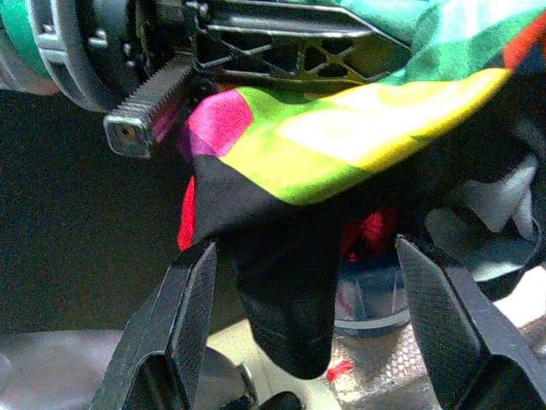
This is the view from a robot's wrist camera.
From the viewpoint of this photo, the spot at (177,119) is 11.3 centimetres away.
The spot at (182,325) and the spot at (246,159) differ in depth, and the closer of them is the spot at (182,325).
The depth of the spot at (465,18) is 8.7 centimetres.
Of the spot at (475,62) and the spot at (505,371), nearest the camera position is the spot at (505,371).
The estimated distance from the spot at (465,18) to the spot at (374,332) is 35.8 centimetres.
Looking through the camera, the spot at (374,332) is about 38.2 centimetres away.
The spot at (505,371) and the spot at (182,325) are 6.5 centimetres apart.
